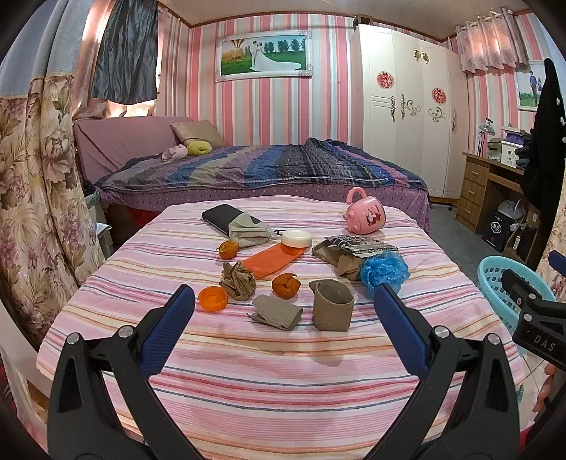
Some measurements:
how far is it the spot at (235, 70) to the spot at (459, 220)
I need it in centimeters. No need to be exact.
333 centimeters
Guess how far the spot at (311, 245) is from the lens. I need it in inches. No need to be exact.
17 inches
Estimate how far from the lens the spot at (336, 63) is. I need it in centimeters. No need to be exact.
230 centimeters
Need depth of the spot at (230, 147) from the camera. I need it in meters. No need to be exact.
2.44 meters
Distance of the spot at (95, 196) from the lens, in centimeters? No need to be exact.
102 centimeters
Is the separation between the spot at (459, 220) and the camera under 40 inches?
no
